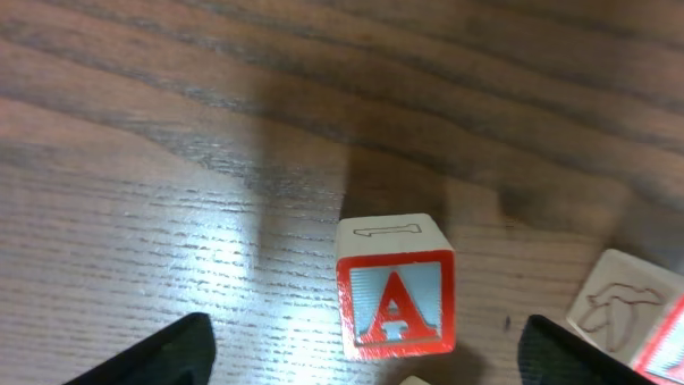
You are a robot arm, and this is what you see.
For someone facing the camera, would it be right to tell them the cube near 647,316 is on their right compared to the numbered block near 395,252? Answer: no
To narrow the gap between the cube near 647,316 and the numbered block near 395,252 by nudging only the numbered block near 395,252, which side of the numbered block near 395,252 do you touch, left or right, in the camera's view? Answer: left
